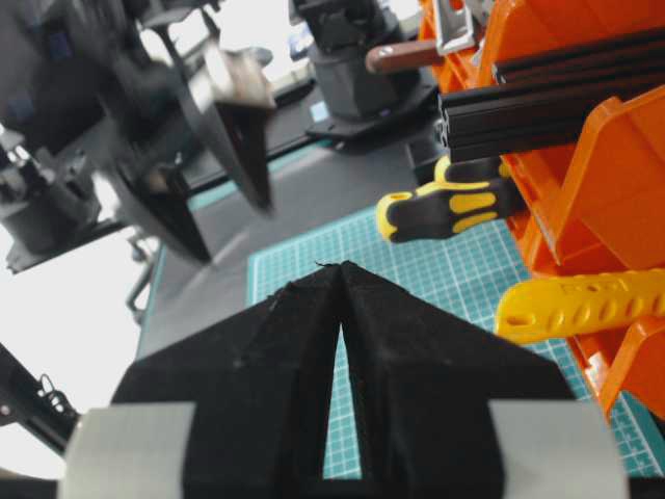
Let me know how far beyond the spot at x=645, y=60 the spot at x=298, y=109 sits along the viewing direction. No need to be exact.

0.68 m

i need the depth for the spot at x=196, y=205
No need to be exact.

0.85 m

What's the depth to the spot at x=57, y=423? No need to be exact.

0.57 m

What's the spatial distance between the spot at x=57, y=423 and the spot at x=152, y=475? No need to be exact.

0.56 m

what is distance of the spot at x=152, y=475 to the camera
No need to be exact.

0.06 m

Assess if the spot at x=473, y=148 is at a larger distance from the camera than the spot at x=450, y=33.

no

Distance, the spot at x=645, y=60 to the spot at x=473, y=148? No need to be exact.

0.07 m

